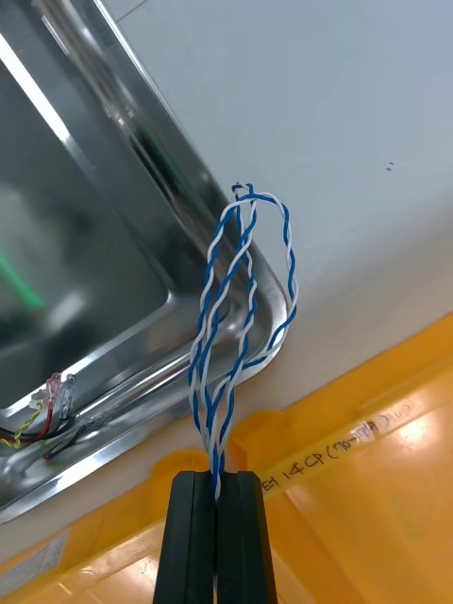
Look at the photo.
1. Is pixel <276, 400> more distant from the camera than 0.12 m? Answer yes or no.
Yes
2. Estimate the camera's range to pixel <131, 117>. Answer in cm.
19.5
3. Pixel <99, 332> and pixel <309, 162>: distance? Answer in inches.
6.4
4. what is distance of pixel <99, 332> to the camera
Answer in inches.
9.2
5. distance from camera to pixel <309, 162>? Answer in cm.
21.2
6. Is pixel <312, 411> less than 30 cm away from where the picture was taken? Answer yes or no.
Yes
